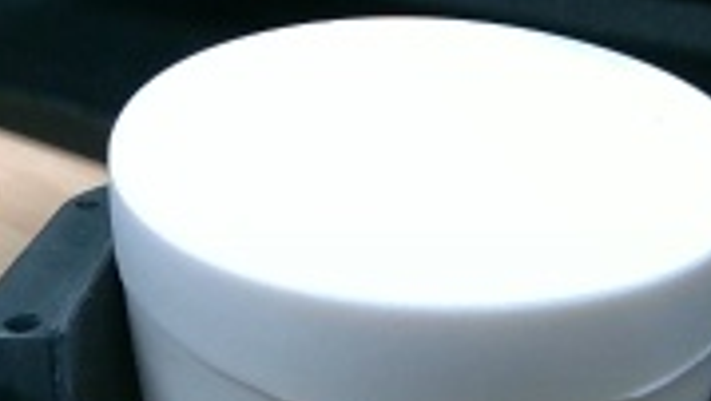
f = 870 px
<question>How far from the point at (x=645, y=371) is the point at (x=613, y=371), in mm? Format: JSON</question>
<answer>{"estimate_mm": 4}</answer>
<question>Which is further off, the point at (x=21, y=9) or the point at (x=613, y=371)? Format: JSON</question>
<answer>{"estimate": "point at (x=21, y=9)"}</answer>
<question>In this picture, how far from the camera is the point at (x=645, y=371), in mm? Format: JSON</question>
<answer>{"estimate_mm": 67}</answer>
<question>Along the viewing direction, how far away is the point at (x=494, y=129), in mm? Format: JSON</question>
<answer>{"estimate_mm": 81}</answer>
<question>Guess how far the point at (x=653, y=275) is from the lens. Report lengths in mm. Format: JSON</question>
<answer>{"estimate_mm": 63}</answer>
<question>Estimate how far from the lens the point at (x=689, y=347) is. Report lengths in mm. Format: JSON</question>
<answer>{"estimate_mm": 69}</answer>
